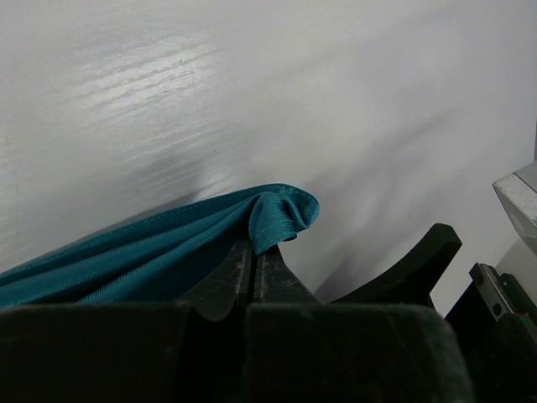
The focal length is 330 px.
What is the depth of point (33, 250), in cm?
13.4
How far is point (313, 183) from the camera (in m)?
0.22
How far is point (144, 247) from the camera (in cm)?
14.9
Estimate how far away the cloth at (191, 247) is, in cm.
14.3
